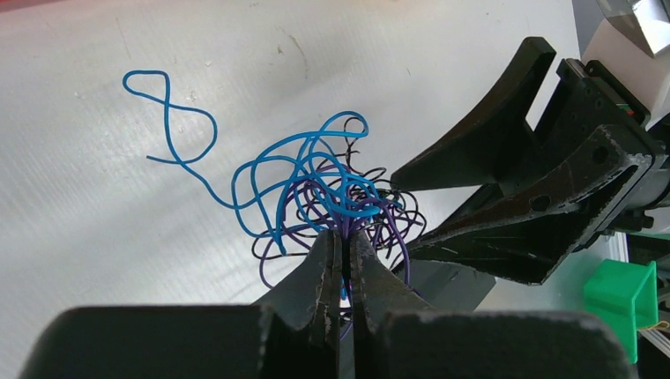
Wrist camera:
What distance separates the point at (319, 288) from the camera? 8.7 centimeters
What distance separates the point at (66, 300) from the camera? 23.4 centimeters
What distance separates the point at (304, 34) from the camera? 30.9 centimeters
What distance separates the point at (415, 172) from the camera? 24.7 centimeters
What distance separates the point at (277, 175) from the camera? 30.7 centimeters
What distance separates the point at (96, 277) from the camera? 24.2 centimeters
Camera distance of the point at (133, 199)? 25.0 centimeters
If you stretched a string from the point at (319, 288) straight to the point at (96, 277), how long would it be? 21.5 centimeters
